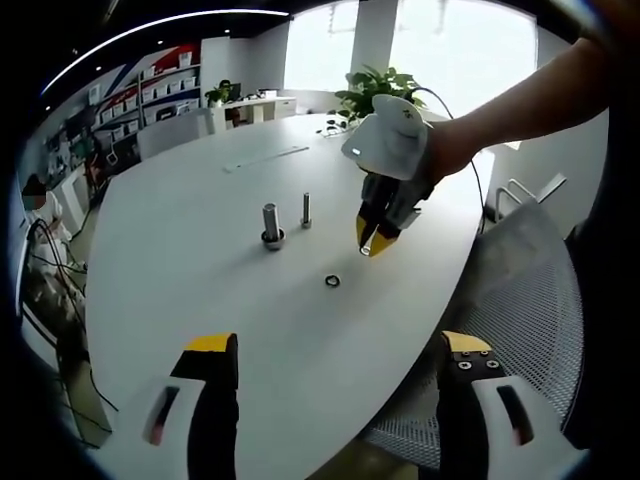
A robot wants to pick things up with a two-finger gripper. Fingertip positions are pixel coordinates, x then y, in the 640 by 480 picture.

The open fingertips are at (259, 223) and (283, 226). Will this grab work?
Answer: Yes

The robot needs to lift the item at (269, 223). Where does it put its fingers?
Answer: [[253, 234], [289, 217]]

